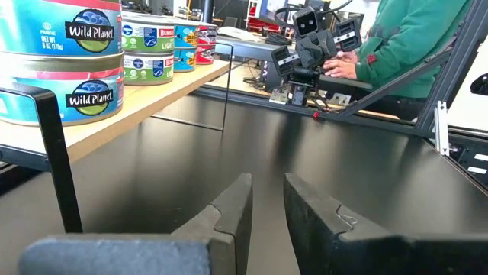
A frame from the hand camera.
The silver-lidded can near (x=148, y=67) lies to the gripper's left.
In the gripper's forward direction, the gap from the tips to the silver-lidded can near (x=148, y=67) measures 174 millimeters.
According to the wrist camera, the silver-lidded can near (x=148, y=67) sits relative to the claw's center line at 39 millimeters up.
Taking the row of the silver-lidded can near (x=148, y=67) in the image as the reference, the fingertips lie below it.
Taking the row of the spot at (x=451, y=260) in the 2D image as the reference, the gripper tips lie above it.
